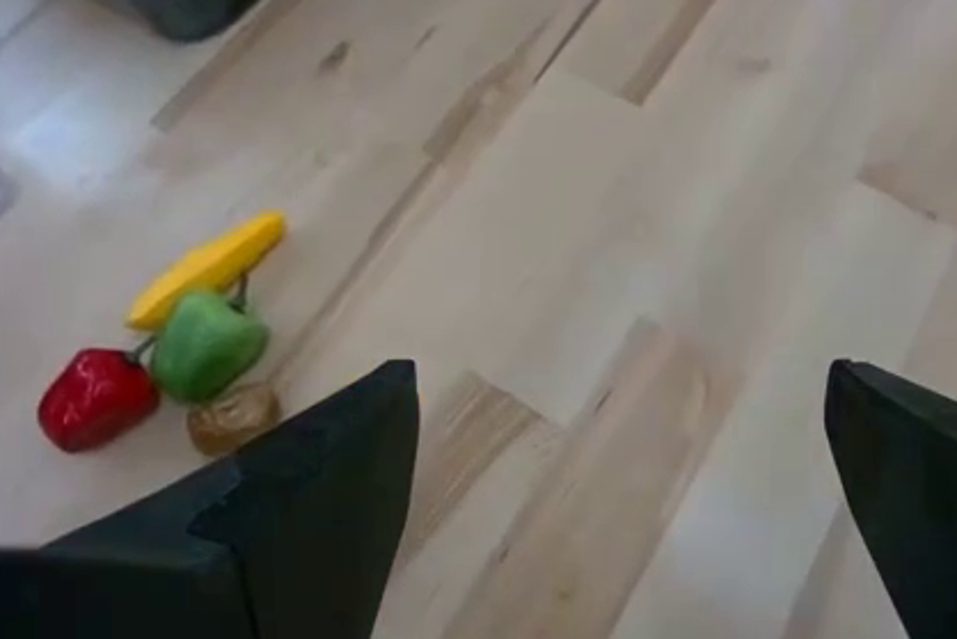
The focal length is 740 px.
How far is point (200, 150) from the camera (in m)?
0.305
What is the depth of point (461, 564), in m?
0.234
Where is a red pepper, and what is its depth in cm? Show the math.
Pixel: (101, 395)
Opposite edges: (71, 362), (116, 437)
Size in the image = √((116 − 71)² + (437 − 362)²) = 87 px
Actual size ≈ 2.9 cm
Distance from the camera = focal length × actual size / size in the image = 740 × 2.9 / 87 = 24.7 cm
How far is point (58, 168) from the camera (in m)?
0.304
